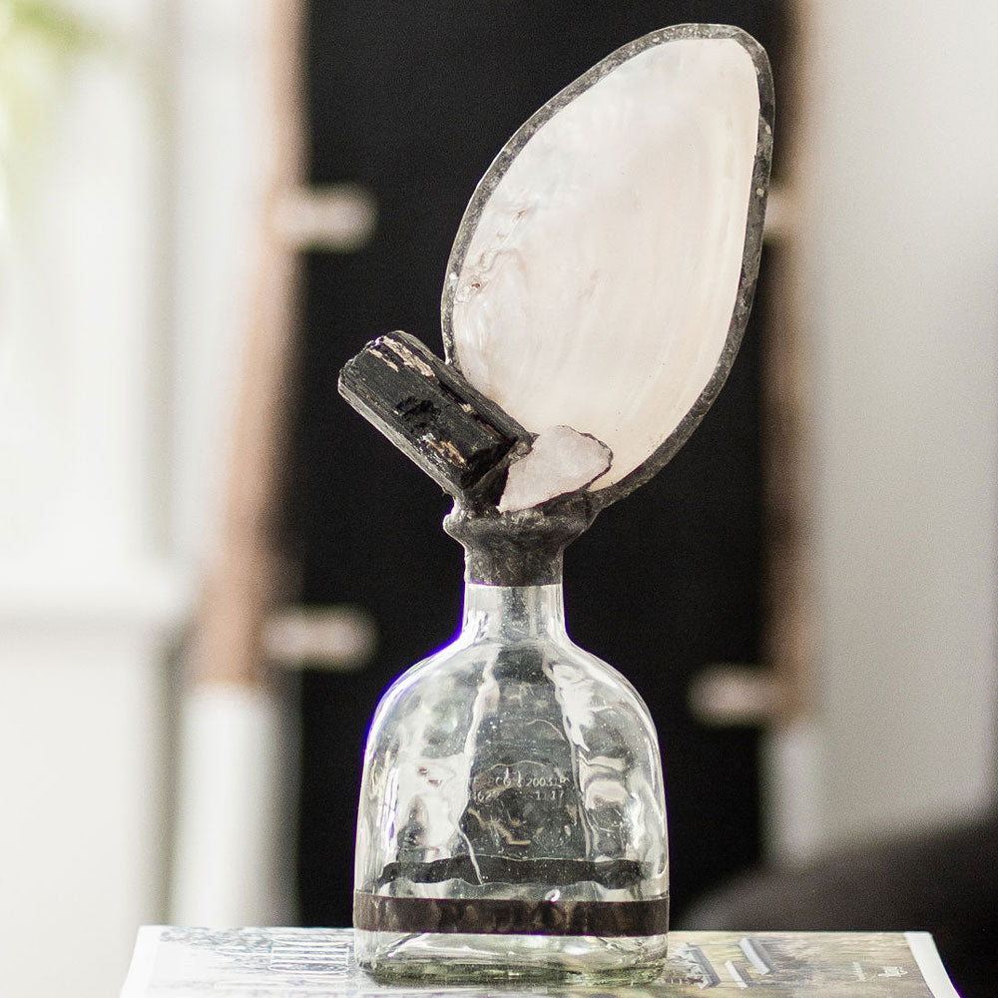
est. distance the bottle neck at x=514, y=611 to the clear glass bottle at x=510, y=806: 0.066 m
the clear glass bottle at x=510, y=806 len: 0.144 m
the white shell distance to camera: 0.772 m
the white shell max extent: 0.161 m
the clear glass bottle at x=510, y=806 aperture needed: 0.098 m
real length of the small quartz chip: 0.039 m
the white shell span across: 0.093 m
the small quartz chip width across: 0.021 m
